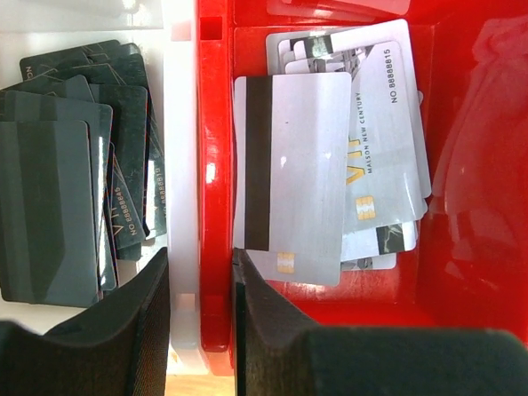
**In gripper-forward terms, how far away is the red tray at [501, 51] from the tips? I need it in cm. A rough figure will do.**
About 6 cm

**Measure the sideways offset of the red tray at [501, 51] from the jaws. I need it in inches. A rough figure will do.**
Right 4 in

